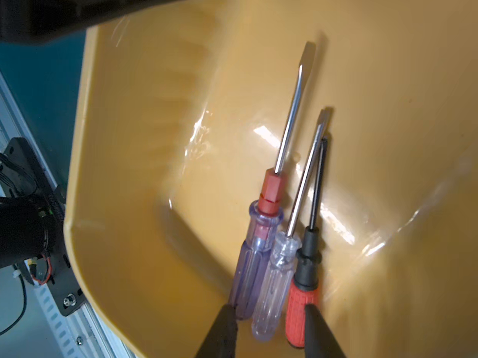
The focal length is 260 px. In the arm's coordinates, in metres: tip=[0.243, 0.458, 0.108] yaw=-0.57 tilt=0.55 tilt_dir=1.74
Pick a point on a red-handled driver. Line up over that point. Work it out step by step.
Red-handled driver: at (303, 291)
Where the gripper would land: (303, 268)
Offset right in the picture ≈ 0.001 m
Offset up in the picture ≈ -0.012 m
Picture right, in the arm's axes = (cos(yaw), sin(yaw)) = (cos(-0.57), sin(-0.57)) = (0.842, -0.540)
Picture up, in the arm's axes = (-sin(yaw), cos(yaw)) = (0.540, 0.842)
Move = offset right · picture right + offset up · picture up = 0.001 · (0.842, -0.540) + (-0.012) · (0.540, 0.842) = (-0.006, -0.011) m
Target = tip + move = (0.243, 0.458) + (-0.006, -0.011) = (0.237, 0.447) m
Length of the move = √((-0.006)² + (-0.011)²) = 0.013 m
Lined up before the move (within 0.02 m)? 0.013 < 0.02, so yes
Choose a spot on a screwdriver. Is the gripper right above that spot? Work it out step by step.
Screwdriver: at (265, 211)
Where the gripper would land: (303, 268)
Offset right in the picture ≈ -0.021 m
Offset up in the picture ≈ 0.031 m
Picture right, in the arm's axes = (cos(yaw), sin(yaw)) = (cos(-0.57), sin(-0.57)) = (0.842, -0.540)
Picture up, in the arm's axes = (-sin(yaw), cos(yaw)) = (0.540, 0.842)
Move = offset right · picture right + offset up · picture up = -0.021 · (0.842, -0.540) + 0.031 · (0.540, 0.842) = (-0.001, 0.037) m
Target = tip + move = (0.243, 0.458) + (-0.001, 0.037) = (0.242, 0.495) m
Length of the move = √((-0.001)² + 0.037²) = 0.037 m
Lined up (within 0.02 m)? 0.037 ≥ 0.02, so no
